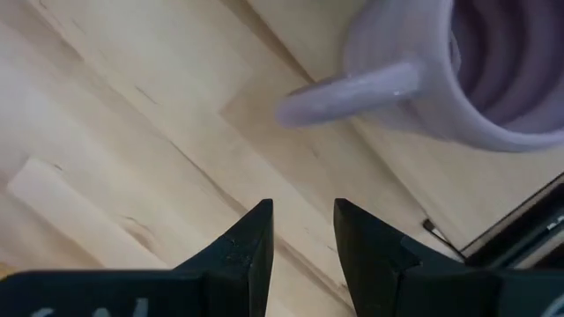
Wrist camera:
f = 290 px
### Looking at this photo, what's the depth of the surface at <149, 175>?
0.251 m

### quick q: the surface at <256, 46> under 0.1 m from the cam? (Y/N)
N

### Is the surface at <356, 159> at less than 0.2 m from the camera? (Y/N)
N

